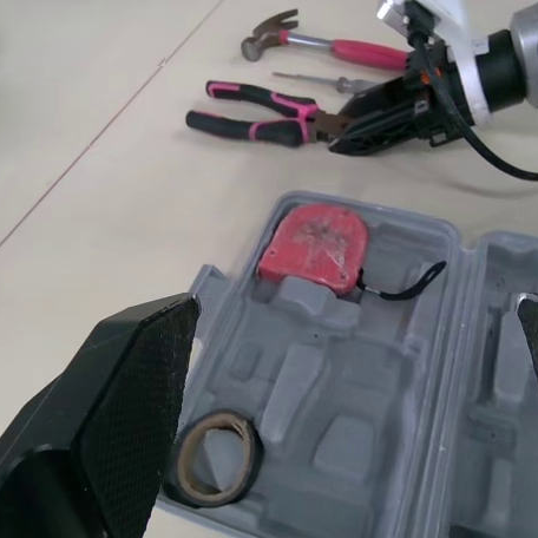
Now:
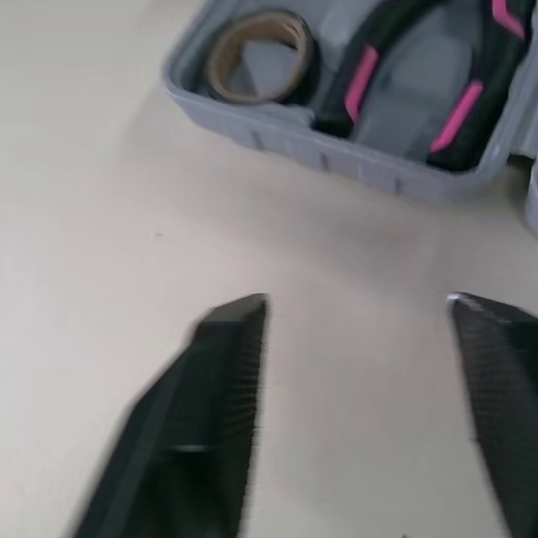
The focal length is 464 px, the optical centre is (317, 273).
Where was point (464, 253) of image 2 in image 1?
out of view
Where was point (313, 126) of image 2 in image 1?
[260, 529]
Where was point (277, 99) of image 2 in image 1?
[231, 500]
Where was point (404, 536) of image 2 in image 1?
out of view
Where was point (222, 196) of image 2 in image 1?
out of view
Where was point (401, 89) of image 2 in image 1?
[324, 471]
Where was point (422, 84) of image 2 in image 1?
[339, 466]
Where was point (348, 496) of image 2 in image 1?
out of view
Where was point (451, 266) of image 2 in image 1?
out of view
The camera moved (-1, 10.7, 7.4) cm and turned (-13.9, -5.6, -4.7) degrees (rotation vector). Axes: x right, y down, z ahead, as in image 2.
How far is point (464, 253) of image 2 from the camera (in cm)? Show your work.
Match in image 1: out of view, so can't triangulate
Depth ≈ 14.4 cm
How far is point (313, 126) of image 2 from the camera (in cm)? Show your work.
Match in image 1: (260, 529)
Lens distortion: small
Without the rotation = (260, 529) rotated by (13.9, 5.6, 4.7) degrees = (295, 393)
Disparity in y = 393 - 126 = 267 px
Pixels from centre = 393 - 273 = 120 px
Depth = (focal length · move down - pixels from centre · move ahead) / disparity = (464 · 10.7 - 120 · 7.4) / 267 = (4964.8 - 888) / 267 = 4076.8 / 267 = 15.3 cm
